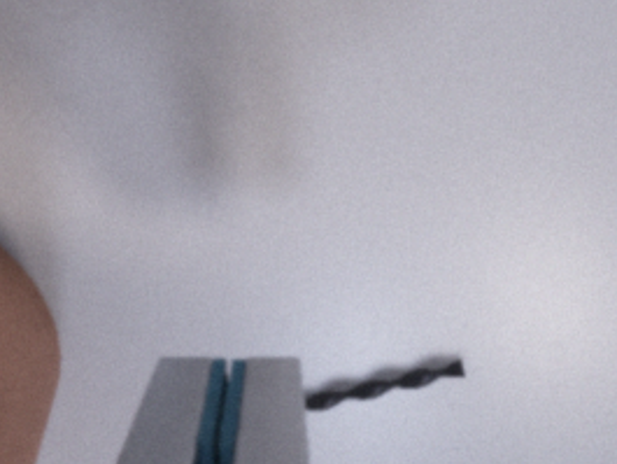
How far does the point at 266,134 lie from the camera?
0.483 ft

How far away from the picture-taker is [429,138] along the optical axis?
14.6 cm

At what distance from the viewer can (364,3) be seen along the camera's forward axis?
0.453 feet

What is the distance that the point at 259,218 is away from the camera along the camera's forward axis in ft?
0.502

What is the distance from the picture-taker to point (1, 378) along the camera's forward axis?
13.1cm

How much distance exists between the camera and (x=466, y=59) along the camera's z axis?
14.1 centimetres

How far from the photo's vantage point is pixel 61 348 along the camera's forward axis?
0.165m
